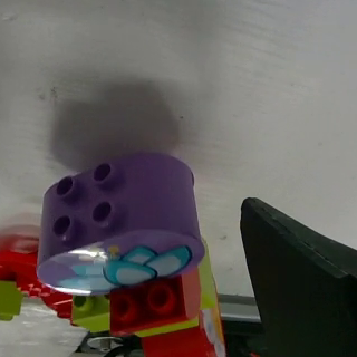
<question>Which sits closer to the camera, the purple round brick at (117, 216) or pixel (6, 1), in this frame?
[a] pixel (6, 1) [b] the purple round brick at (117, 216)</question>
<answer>[a] pixel (6, 1)</answer>
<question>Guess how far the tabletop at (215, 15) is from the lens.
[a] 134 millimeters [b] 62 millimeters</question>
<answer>[a] 134 millimeters</answer>
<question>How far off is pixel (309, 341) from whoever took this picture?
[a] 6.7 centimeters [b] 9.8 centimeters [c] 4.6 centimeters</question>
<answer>[b] 9.8 centimeters</answer>
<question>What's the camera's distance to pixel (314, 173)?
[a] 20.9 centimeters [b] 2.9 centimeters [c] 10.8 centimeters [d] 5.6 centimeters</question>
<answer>[a] 20.9 centimeters</answer>
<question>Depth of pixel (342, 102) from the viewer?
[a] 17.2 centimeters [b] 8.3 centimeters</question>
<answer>[a] 17.2 centimeters</answer>
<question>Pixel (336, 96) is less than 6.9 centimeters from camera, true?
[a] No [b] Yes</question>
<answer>[a] No</answer>
